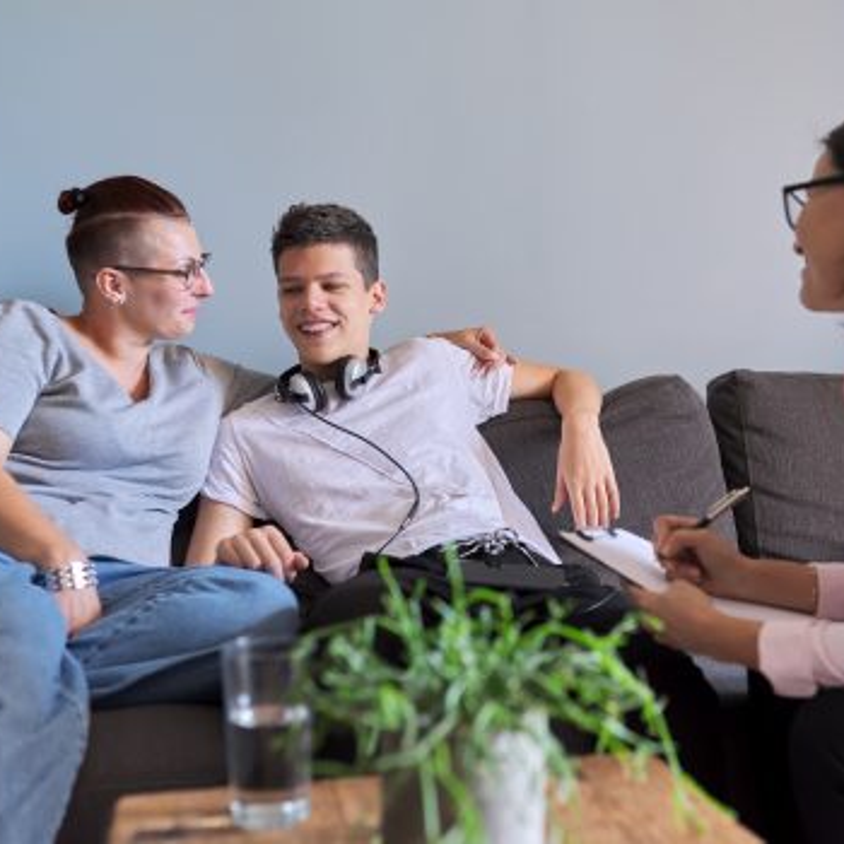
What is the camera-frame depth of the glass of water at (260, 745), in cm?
104.8
